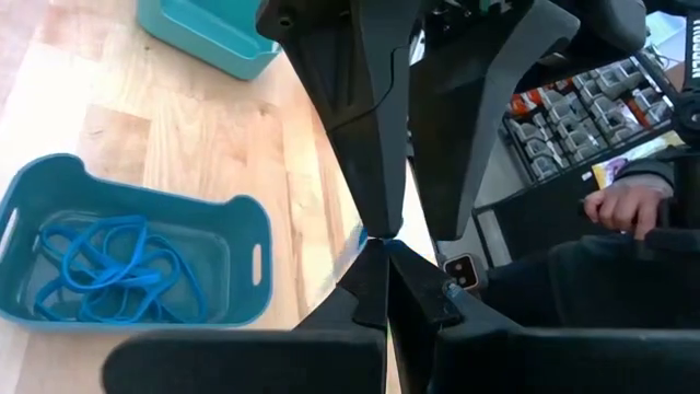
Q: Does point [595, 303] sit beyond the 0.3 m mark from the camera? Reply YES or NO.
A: YES.
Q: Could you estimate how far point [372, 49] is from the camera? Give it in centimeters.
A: 8.9 cm.
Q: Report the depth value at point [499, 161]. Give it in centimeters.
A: 329.1 cm.
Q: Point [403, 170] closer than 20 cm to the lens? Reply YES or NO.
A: YES.
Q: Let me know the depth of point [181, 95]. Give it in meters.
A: 0.362 m.
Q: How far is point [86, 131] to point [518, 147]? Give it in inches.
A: 148.7 in.
